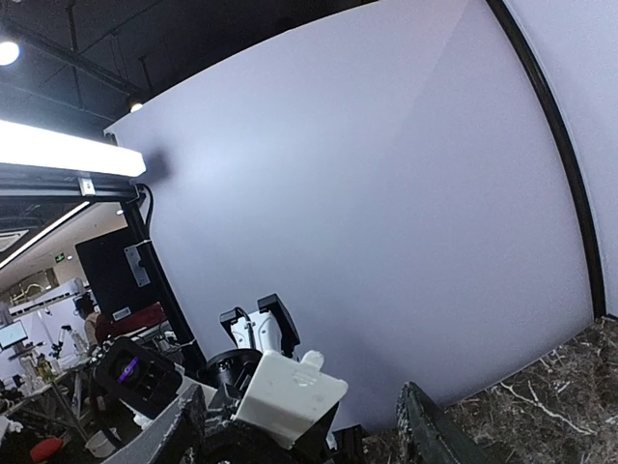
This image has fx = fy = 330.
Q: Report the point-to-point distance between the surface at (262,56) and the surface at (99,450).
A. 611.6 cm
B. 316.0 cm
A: B
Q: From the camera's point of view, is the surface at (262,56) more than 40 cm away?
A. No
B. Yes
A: B
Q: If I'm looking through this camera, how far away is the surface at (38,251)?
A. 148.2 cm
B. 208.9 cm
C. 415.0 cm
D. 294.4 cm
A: C
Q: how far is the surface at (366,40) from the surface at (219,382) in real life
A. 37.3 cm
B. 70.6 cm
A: B
